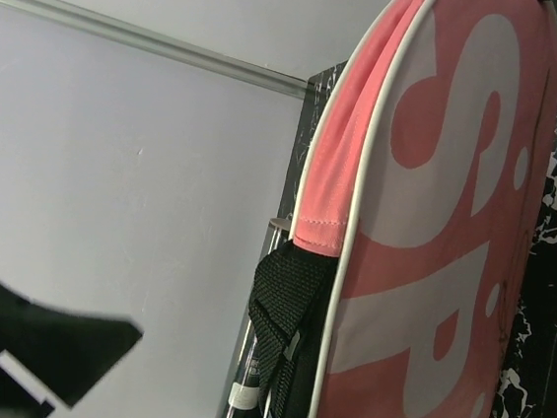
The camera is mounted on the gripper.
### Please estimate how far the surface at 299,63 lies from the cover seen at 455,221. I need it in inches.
23.2 inches.

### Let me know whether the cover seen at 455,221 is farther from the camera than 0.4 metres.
Nope.

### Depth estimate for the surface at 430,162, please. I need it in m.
0.148 metres.

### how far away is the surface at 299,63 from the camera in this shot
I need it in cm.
69.3 centimetres.

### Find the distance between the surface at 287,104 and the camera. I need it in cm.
76.2 centimetres.

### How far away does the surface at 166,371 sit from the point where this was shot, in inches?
30.7 inches.

